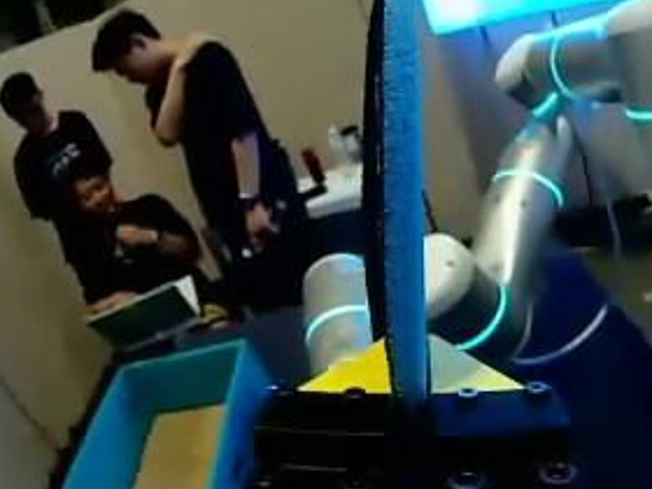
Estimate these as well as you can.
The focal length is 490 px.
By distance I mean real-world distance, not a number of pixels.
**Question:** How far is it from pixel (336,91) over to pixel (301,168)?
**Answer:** around 0.41 metres

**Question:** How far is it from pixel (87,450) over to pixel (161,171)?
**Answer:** around 2.23 metres

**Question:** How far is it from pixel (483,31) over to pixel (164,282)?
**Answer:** around 1.74 metres

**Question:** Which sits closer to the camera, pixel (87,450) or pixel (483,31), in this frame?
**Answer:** pixel (87,450)

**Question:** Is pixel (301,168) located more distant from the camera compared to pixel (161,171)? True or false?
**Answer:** false

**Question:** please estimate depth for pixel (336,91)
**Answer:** around 2.23 metres

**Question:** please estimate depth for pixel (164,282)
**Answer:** around 2.06 metres

